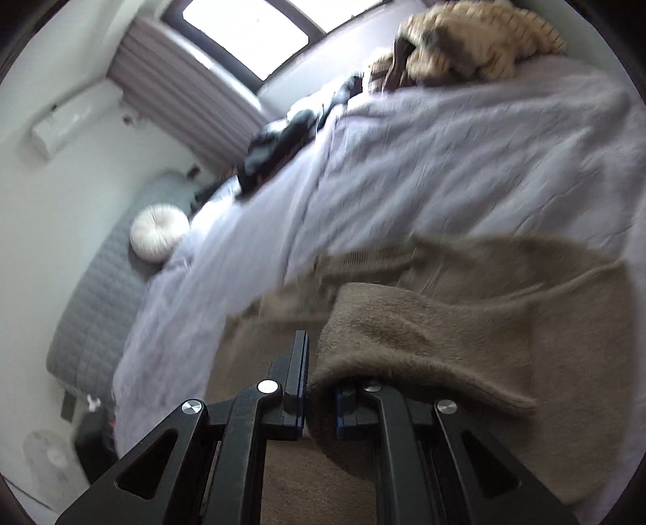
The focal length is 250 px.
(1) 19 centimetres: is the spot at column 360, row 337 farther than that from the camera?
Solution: No.
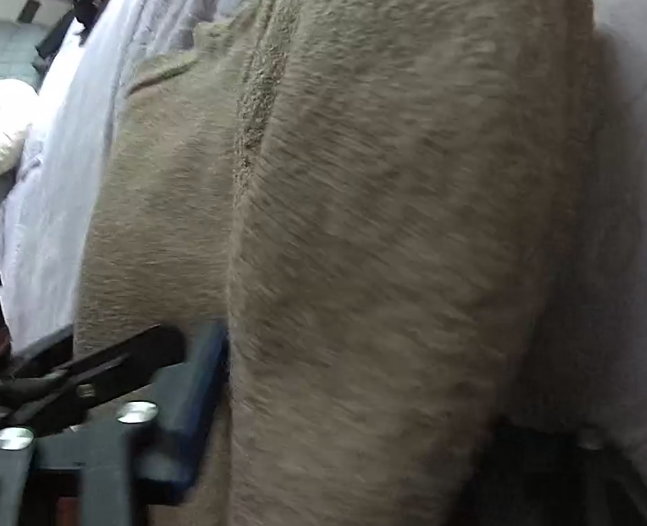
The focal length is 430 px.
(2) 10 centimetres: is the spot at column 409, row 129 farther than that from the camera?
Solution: No.
